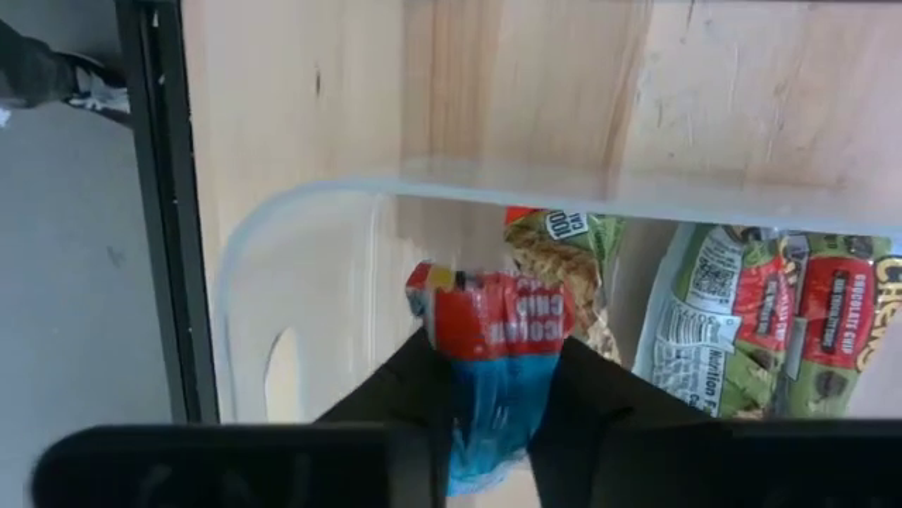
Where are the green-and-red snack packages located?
Inside the clear plastic bin.
How far do I need to slide sideways to line up with the red-and-blue granola bar at (488, 318)?
left 0.4 centimetres
How much up-down offset separates the red-and-blue granola bar at (488, 318) from the TCP's approach line in the tool frame?
up 2.0 centimetres
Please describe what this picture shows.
A black gripper holds a red-and-blue wrapped item over a clear plastic bin containing green-and-red snack packages, on a light wooden surface.
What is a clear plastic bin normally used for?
It is normally used for storing and organizing items.
